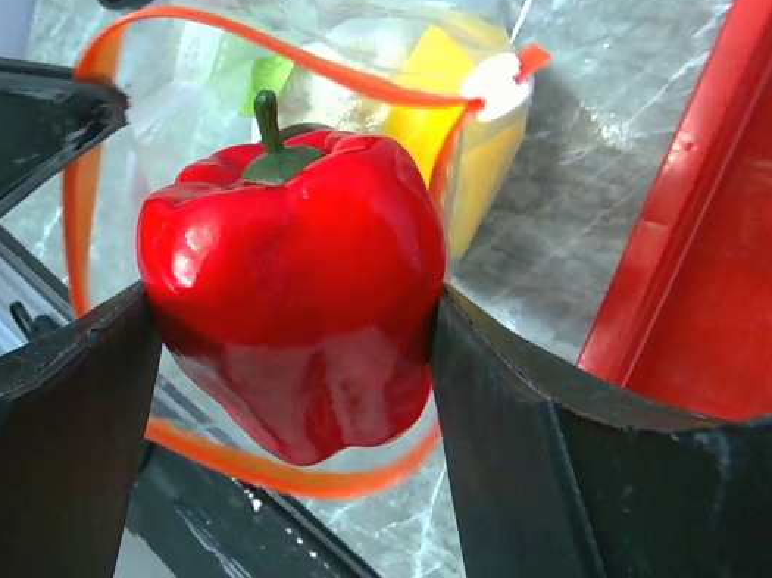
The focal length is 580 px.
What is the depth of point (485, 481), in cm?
9.1
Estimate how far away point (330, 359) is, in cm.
12.9
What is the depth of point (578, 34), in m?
0.325
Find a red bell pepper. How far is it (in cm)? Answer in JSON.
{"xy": [294, 255], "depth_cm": 12.1}
